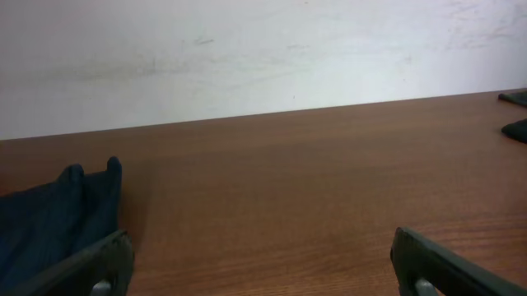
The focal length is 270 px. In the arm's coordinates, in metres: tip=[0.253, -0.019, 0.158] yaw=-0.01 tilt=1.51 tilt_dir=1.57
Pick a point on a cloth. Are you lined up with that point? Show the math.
Cloth: at (59, 215)
Going straight down, the gripper lands: below the image
Gap right in the image ≈ -0.253 m
Gap up in the image ≈ 0.166 m
Image right, in the arm's axes = (cos(yaw), sin(yaw)) = (cos(-0.01), sin(-0.01)) = (1.000, -0.010)
Image up, in the arm's axes = (-sin(yaw), cos(yaw)) = (0.010, 1.000)
Move = gap right × image right + gap up × image up = -0.253 × (1.000, -0.010) + 0.166 × (0.010, 1.000) = (-0.251, 0.169) m
Target = tip + move = (0.253, -0.019) + (-0.251, 0.169) = (0.002, 0.150) m
Distance to move = √((-0.251)² + 0.169²) = 0.303 m
Lined up (within 0.02 m)? 0.303 ≥ 0.02, so no
